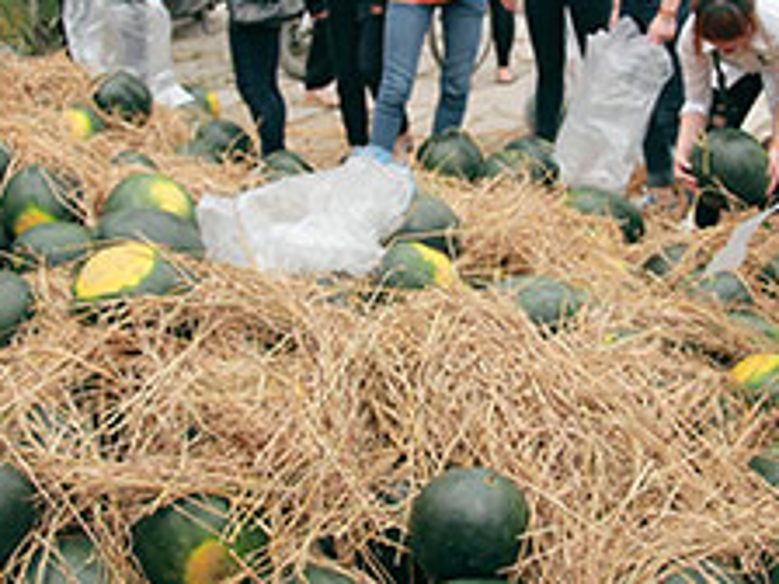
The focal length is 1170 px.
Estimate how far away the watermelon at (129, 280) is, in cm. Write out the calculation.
Opposite edges: (71, 296), (183, 271)
Actual size ~ 30.3 cm
Size in pixels = sqrt((183 - 71)**2 + (296 - 271)**2) = 115 px
Distance = focal length * actual size / size in pixels = 1170 * 30.3 / 115 = 308.3 cm
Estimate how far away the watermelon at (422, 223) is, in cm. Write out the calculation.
Opposite edges: (394, 232), (458, 248)
Actual size ~ 21.2 cm
Size in pixels = sqrt((458 - 394)**2 + (248 - 232)**2) = 66 px
Distance = focal length * actual size / size in pixels = 1170 * 21.2 / 66 = 375.8 cm
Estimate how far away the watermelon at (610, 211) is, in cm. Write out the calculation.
Opposite edges: (569, 189), (642, 237)
Actual size ~ 33.3 cm
Size in pixels = sqrt((642 - 569)**2 + (237 - 189)**2) = 87 px
Distance = focal length * actual size / size in pixels = 1170 * 33.3 / 87 = 447.8 cm
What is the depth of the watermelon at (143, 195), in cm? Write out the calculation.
Opposite edges: (106, 197), (195, 203)
Actual size ~ 28.9 cm
Size in pixels = sqrt((195 - 106)**2 + (203 - 197)**2) = 89 px
Distance = focal length * actual size / size in pixels = 1170 * 28.9 / 89 = 379.9 cm
